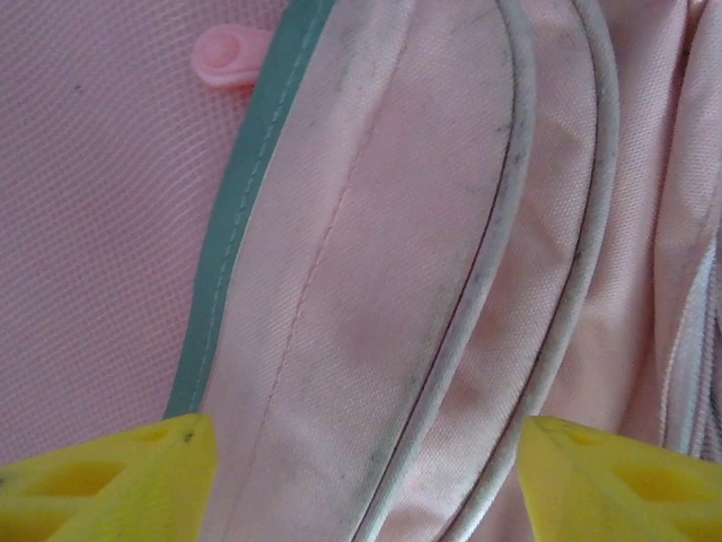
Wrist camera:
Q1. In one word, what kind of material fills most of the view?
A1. Fabric

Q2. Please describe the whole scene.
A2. This is a close-up of a pink fabric item that looks like a backpack, with mesh on the left, a green stitched strip and curved piped edges. The pale fabric has some dark, dirty marks, and a small pink tab sticks out near the top. Two yellow gripper fingers come in at the bottom corners.

Q3. Up or down relative to the camera picture to get the arm pointing at the backpack at (372, 226)?
A3. Shift up, then it points at the backpack at (372, 226).

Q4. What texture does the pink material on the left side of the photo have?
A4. It has a fine mesh texture, like a small grid.

Q5. Along the line the hand is pointing, how far ahead of the fingertips does the backpack at (372, 226) lie, in cm?
A5. 2.1 centimeters ahead.

